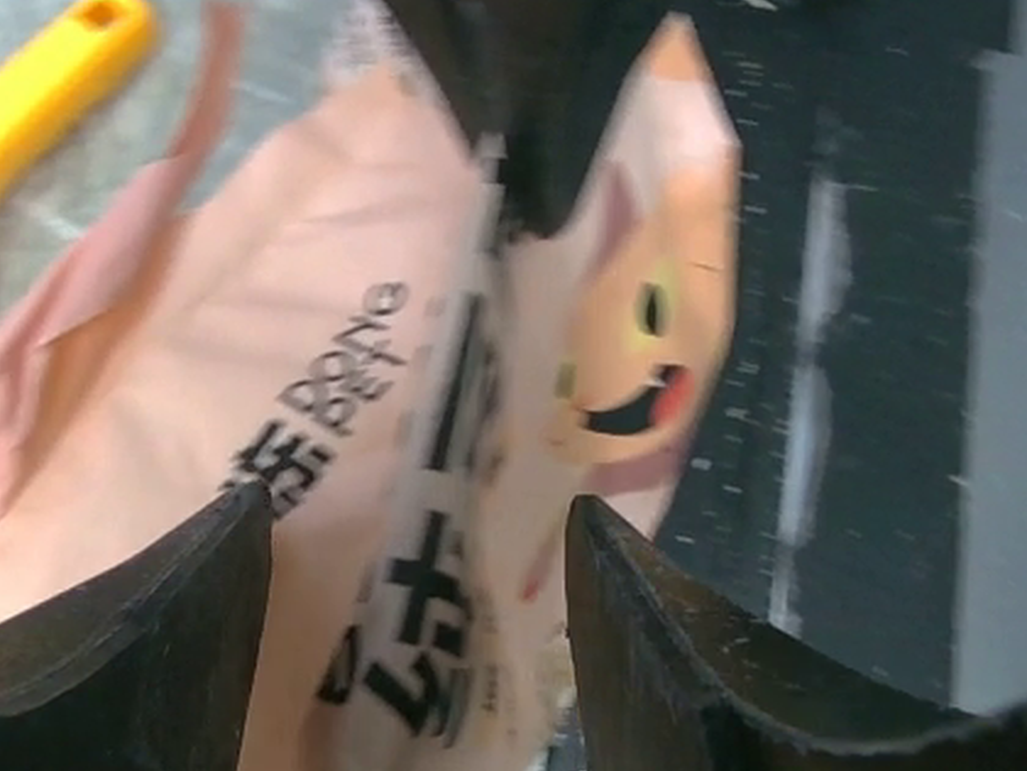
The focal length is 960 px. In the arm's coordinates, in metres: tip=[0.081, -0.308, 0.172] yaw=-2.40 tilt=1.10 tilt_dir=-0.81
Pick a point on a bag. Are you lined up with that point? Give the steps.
Bag: at (387, 419)
Spot straight below the gripper: (418, 514)
Offset right in the image ≈ -0.006 m
Offset up in the image ≈ 0.017 m
Image right, in the arm's axes = (cos(yaw), sin(yaw)) = (cos(-2.40), sin(-2.40)) = (-0.737, -0.675)
Image up, in the arm's axes = (-sin(yaw), cos(yaw)) = (0.675, -0.737)
Move = offset right · image right + offset up · image up = -0.006 · (-0.737, -0.675) + 0.017 · (0.675, -0.737) = (0.016, -0.008) m
Goal = tip + move = (0.081, -0.308) + (0.016, -0.008) = (0.097, -0.316) m
Length of the move = √(0.016² + (-0.008)²) = 0.018 m
Lined up (within 0.02 m)? 0.018 < 0.02, so yes
